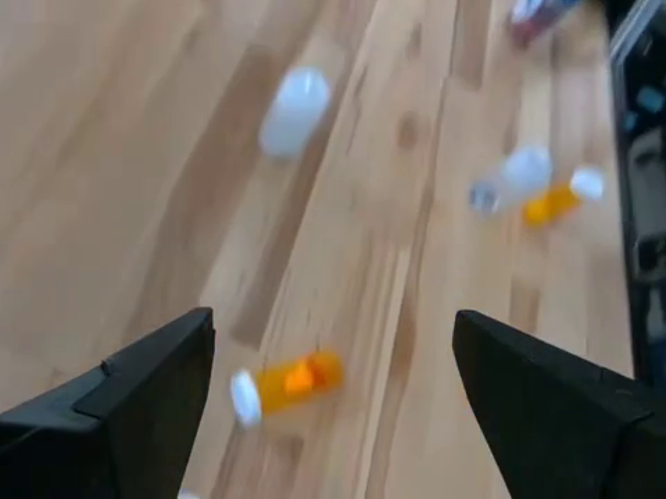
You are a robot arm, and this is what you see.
From the white cap located at (246, 395) to the orange bottle located at (279, 387) it is 29 mm.
A grasp on the orange bottle located at (279, 387) requires a jaw opening of about 25 mm.
The actual length of the orange bottle located at (279, 387) is close to 70 mm.
From the viewpoint of this photo, the white bottle located at (297, 108) is 287 mm away.
